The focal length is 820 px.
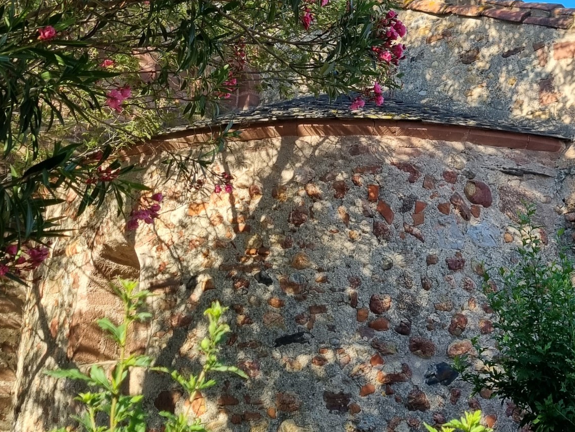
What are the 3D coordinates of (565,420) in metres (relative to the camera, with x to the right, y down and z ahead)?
(1.22, 0.90, 3.55)

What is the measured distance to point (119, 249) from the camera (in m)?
6.89

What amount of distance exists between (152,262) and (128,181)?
5.99 ft

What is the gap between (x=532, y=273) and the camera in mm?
3881

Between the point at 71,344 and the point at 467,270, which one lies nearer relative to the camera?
the point at 467,270

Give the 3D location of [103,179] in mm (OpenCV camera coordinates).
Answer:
(-967, -196, 4493)

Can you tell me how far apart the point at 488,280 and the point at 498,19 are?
2.80 m

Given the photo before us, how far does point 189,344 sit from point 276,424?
3.05 ft

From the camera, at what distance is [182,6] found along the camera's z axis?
6489 millimetres

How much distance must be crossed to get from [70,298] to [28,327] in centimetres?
77

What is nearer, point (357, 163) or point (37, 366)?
point (357, 163)

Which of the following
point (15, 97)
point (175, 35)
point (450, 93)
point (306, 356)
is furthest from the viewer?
point (450, 93)

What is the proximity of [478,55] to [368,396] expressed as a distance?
10.2 feet

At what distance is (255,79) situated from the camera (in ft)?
20.0

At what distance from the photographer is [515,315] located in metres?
3.75

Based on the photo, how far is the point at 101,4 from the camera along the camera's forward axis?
463 cm

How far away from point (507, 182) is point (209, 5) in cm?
250

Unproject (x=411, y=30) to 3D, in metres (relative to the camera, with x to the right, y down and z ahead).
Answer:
(1.09, -1.64, 7.13)

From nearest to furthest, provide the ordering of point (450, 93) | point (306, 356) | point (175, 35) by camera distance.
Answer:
point (175, 35), point (306, 356), point (450, 93)

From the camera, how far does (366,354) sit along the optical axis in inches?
208

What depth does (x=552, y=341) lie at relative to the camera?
3.53m

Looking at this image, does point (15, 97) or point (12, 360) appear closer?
point (15, 97)

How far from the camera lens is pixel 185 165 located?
6.12 m
